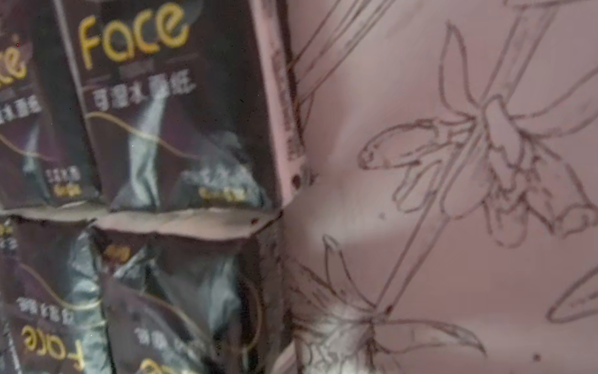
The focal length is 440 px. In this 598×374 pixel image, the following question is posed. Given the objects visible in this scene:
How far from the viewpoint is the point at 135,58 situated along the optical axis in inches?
3.29

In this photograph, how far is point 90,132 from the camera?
9.4 cm

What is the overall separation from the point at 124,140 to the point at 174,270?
0.093ft

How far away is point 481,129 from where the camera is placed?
0.09 metres

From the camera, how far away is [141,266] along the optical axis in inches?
3.86

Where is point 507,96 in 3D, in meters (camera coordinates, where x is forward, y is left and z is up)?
(0.082, -0.036, 0.015)

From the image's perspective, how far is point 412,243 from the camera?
9.6 cm

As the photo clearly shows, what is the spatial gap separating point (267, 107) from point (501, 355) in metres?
0.07

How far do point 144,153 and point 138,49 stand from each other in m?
0.02

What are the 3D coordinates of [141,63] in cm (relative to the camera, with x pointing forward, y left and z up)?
(8.3, 3.1, 2.3)

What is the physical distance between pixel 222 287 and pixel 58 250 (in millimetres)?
52

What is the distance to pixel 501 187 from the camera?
0.09 m

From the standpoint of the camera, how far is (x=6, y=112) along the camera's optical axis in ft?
0.35

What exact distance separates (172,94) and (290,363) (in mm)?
67

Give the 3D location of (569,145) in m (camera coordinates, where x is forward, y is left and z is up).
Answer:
(0.080, -0.045, 0.007)

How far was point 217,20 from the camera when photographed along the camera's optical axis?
7.5 cm

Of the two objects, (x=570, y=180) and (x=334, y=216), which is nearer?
(x=570, y=180)

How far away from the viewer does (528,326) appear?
9.1 centimetres

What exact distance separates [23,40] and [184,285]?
66 millimetres
